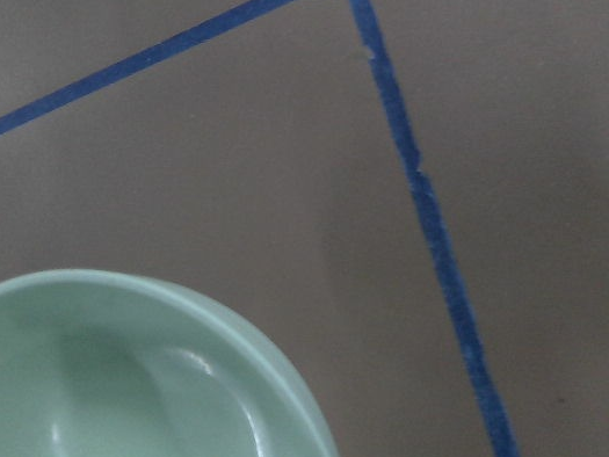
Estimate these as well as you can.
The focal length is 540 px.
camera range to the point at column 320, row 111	254 millimetres
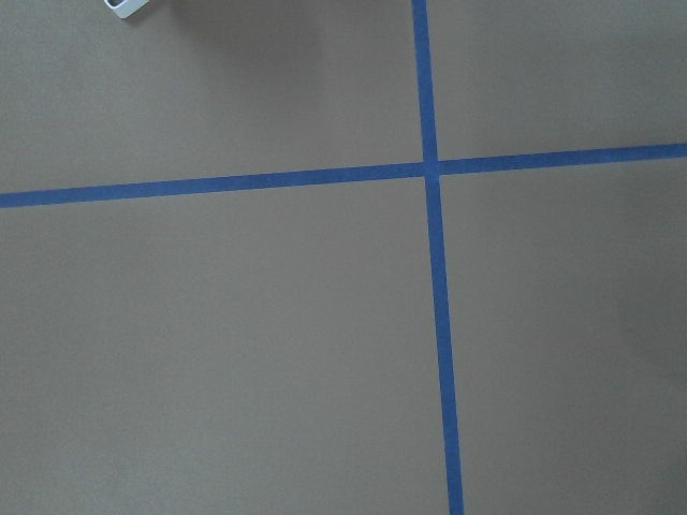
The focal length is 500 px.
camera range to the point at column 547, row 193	342 millimetres
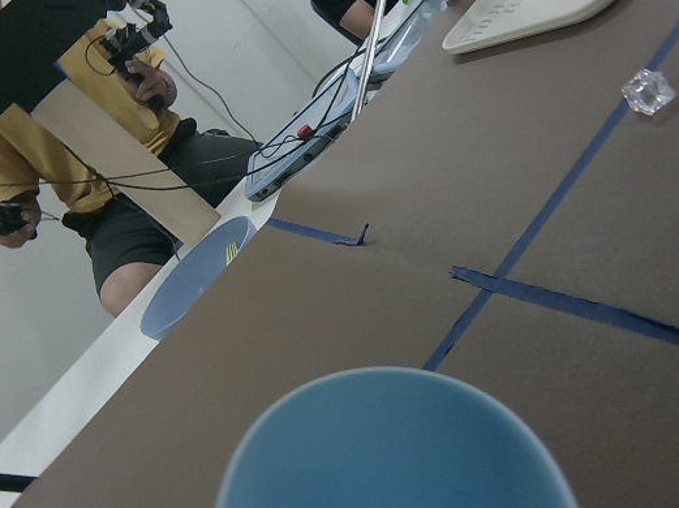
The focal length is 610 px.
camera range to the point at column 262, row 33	2571 millimetres
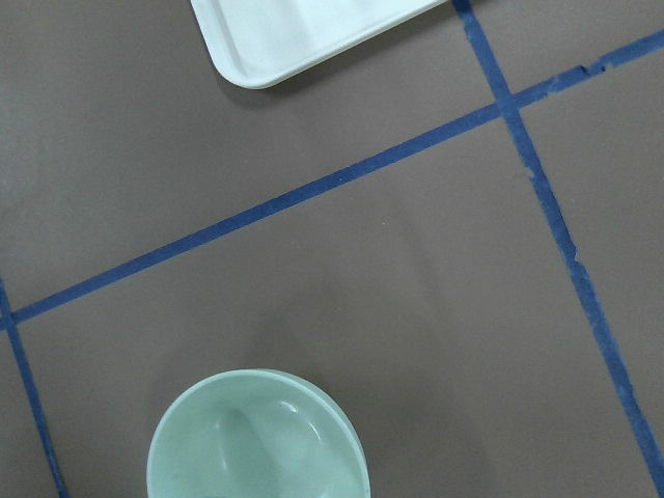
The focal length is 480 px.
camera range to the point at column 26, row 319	373 millimetres
